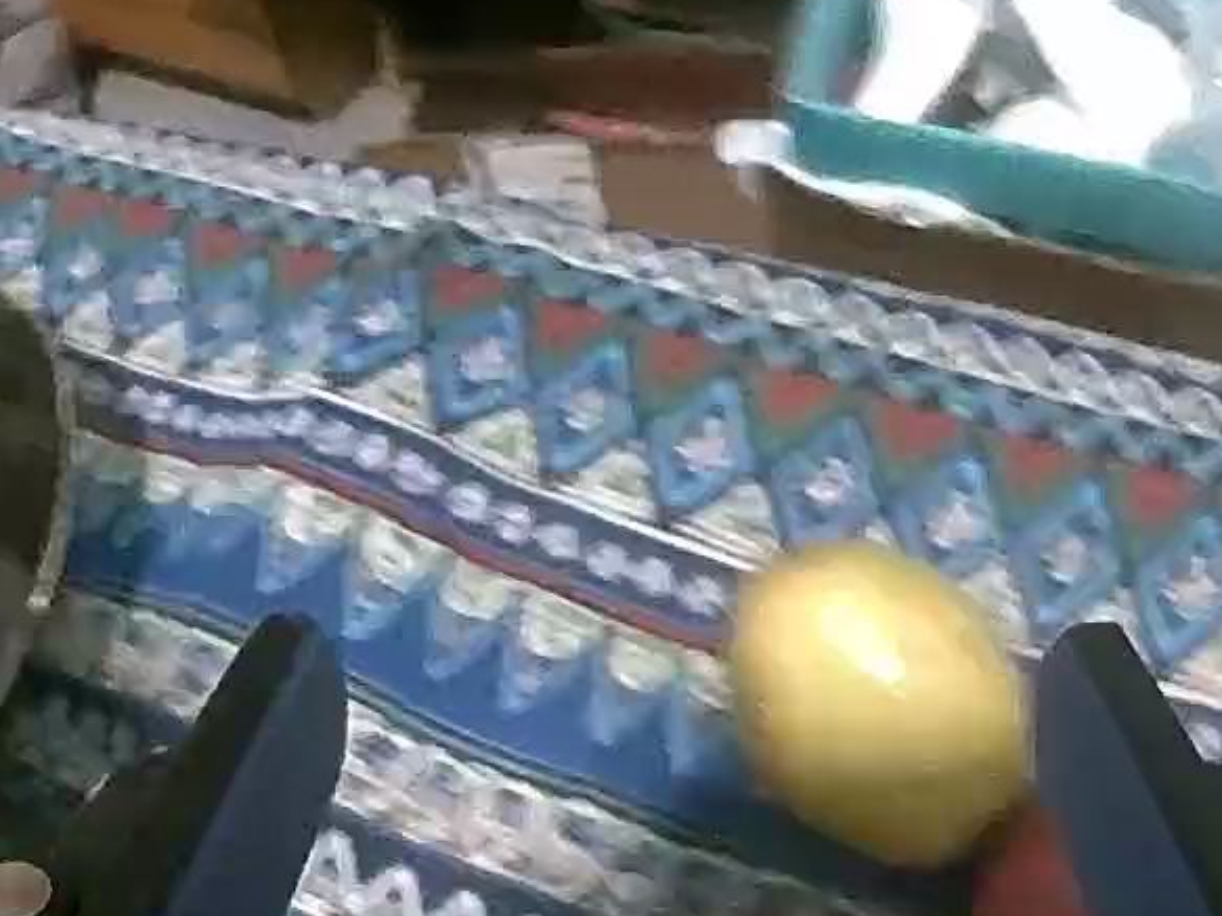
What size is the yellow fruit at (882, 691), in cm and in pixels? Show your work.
Physical size ≈ 6.4 cm
Opposite edges: (776, 798), (972, 603)
Apparent size = √((972 − 776)² + (798 − 603)²) = 276 px
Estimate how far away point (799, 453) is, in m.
0.37
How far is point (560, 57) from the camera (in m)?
0.86
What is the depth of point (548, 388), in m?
0.38
